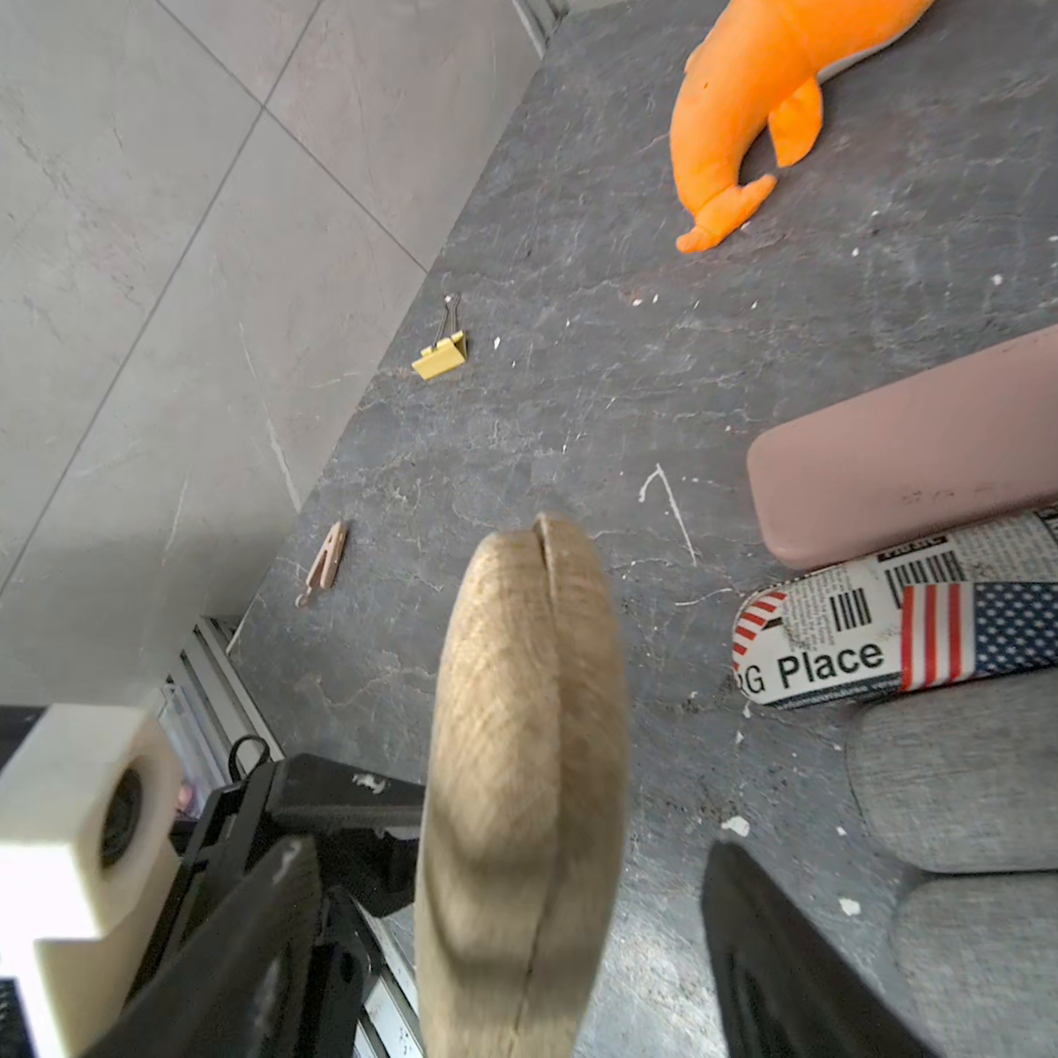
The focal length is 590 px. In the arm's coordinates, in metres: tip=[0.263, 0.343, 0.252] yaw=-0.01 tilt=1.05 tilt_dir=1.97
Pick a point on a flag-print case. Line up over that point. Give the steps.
Flag-print case: pixel (985, 613)
Going straight down, the gripper lands at: (812, 857)
Offset right in the image ≈ 0.085 m
Offset up in the image ≈ 0.080 m
Image right, in the arm's axes = (cos(yaw), sin(yaw)) = (cos(-0.01), sin(-0.01)) = (1.000, -0.010)
Image up, in the arm's axes = (-sin(yaw), cos(yaw)) = (0.010, 1.000)
Move = offset right * image right + offset up * image up = 0.085 * (1.000, -0.010) + 0.080 * (0.010, 1.000) = (0.086, 0.079) m
Target = tip + move = (0.263, 0.343) + (0.086, 0.079) = (0.349, 0.422) m
Length of the move = sqrt(0.086^2 + 0.079^2) = 0.117 m
Lined up to begin with (within 0.02 m)? 0.117 >= 0.02, so no
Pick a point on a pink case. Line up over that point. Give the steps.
Pink case: pixel (936, 458)
Going straight down, the gripper lands at: (812, 857)
Offset right in the image ≈ 0.087 m
Offset up in the image ≈ 0.147 m
Image right, in the arm's axes = (cos(yaw), sin(yaw)) = (cos(-0.01), sin(-0.01)) = (1.000, -0.010)
Image up, in the arm's axes = (-sin(yaw), cos(yaw)) = (0.010, 1.000)
Move = offset right * image right + offset up * image up = 0.087 * (1.000, -0.010) + 0.147 * (0.010, 1.000) = (0.088, 0.146) m
Target = tip + move = (0.263, 0.343) + (0.088, 0.146) = (0.351, 0.489) m
Length of the move = sqrt(0.088^2 + 0.146^2) = 0.170 m
Lined up to begin with (within 0.02 m)? 0.170 >= 0.02, so no
